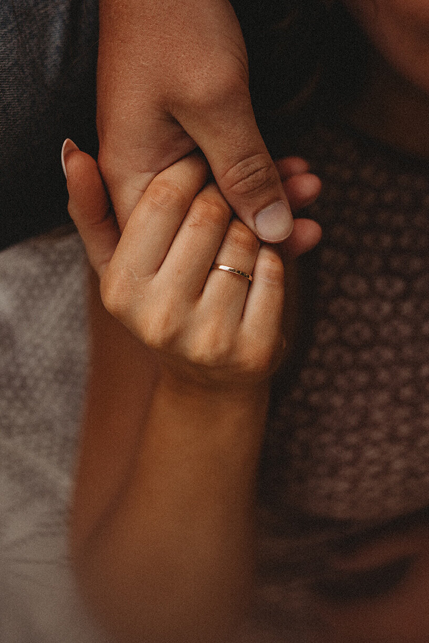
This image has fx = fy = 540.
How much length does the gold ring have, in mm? ~18 mm
